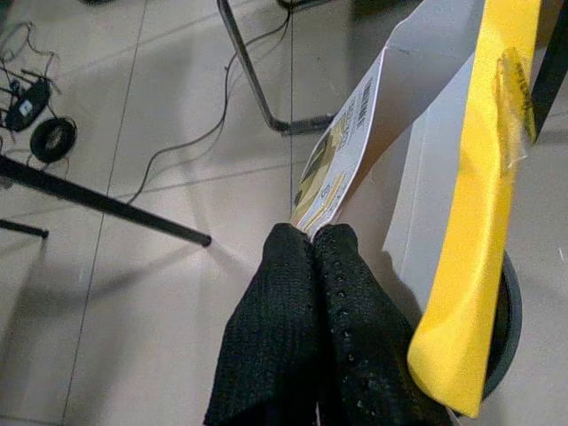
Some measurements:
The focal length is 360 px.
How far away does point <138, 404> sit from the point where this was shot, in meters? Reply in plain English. In camera coordinates, point <138, 404> has a depth of 0.71 m.
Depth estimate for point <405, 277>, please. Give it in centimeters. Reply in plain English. In this image, the depth of point <405, 277> is roughly 9 cm.
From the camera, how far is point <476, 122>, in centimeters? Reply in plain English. Point <476, 122> lies at roughly 7 cm from the camera.
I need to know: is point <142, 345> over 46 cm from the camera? Yep
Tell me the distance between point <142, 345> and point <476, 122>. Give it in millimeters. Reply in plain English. A string stretched from point <142, 345> to point <476, 122> would measure 816 mm.
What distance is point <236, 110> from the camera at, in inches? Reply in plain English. Point <236, 110> has a depth from the camera of 34 in.
